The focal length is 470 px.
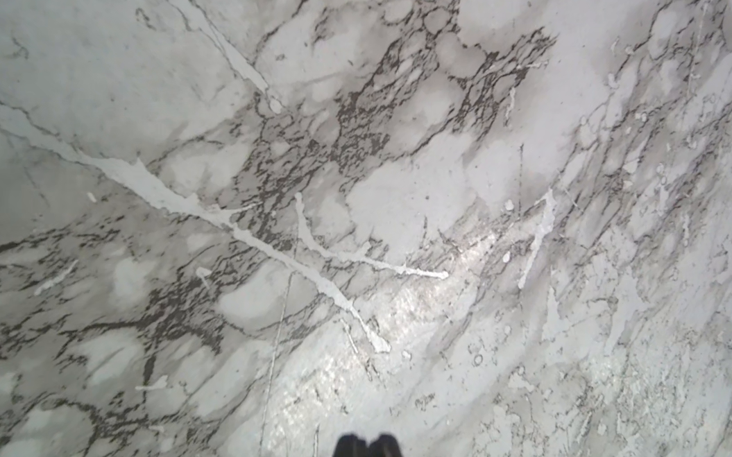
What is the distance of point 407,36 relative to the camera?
0.585 feet

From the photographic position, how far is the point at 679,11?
248mm

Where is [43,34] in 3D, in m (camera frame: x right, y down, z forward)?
(-0.092, -0.052, 0.127)

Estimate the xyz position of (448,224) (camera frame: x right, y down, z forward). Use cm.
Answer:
(3.6, -0.2, 20.4)

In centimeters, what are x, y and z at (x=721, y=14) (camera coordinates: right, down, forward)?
(20.6, -11.7, 26.5)

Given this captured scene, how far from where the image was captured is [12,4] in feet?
0.402

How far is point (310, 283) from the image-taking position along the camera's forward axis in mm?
180

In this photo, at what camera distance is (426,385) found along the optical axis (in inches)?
8.45

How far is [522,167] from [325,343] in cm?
11.6

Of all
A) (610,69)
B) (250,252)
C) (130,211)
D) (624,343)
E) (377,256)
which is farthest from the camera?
(624,343)

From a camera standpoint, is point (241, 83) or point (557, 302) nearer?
point (241, 83)

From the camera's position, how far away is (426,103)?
188 mm

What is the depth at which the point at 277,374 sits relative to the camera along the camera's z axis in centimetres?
18.0

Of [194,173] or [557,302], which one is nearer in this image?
[194,173]

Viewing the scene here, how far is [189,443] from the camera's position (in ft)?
0.557

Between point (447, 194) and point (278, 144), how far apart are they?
0.254ft

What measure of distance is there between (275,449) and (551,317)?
5.81 inches

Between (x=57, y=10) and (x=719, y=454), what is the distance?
1.515 ft

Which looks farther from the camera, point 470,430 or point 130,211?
point 470,430

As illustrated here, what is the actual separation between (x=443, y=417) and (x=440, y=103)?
0.134 meters

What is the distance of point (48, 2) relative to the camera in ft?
0.413

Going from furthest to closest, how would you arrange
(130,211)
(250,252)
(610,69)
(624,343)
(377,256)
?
(624,343)
(610,69)
(377,256)
(250,252)
(130,211)
